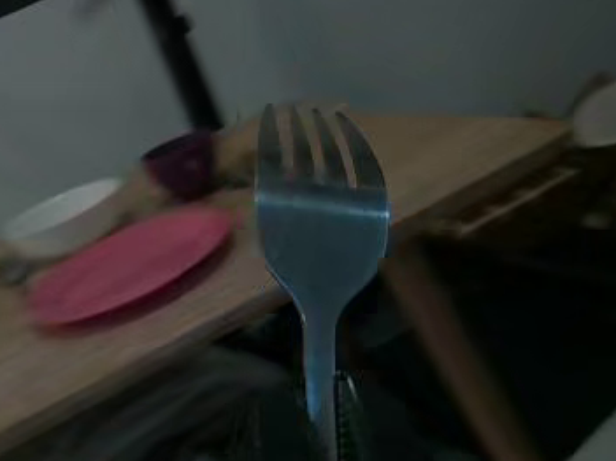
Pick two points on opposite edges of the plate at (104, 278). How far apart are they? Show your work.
Physical size ≈ 20.6 cm
Opposite edges: (34, 314), (229, 217)
Apparent size = √((229 − 34)² + (314 − 217)²) = 218 px
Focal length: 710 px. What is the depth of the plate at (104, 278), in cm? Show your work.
Depth = focal length × physical size / apparent size = 710 × 20.6 / 218 = 67.1 cm
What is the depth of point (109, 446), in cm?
85.7
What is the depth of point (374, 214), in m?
0.126
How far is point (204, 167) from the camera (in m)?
0.825
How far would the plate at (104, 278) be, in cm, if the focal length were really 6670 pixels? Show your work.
Depth = focal length × physical size / apparent size = 6670 × 20.6 / 218 = 630.3 cm
